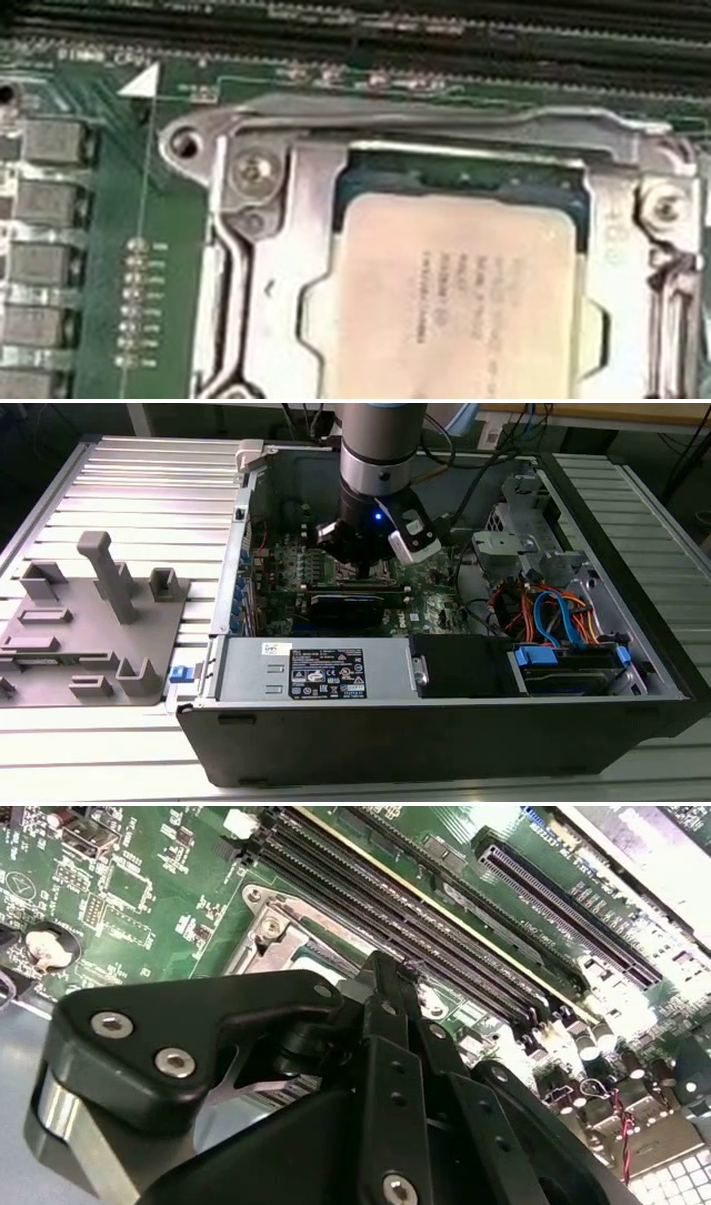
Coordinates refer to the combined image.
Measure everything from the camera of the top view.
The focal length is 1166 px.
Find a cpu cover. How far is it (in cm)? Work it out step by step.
Location: (248, 335)
Opposite edges: (197, 322), (699, 350)
Size in the image = √((699 - 197)² + (350 - 322)²) = 503 px
Actual size ≈ 8.3 cm
Distance = focal length × actual size / size in the image = 1166 × 8.3 / 503 = 19.2 cm
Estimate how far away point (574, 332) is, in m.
0.190
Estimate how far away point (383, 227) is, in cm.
19.1
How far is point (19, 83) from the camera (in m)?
0.201
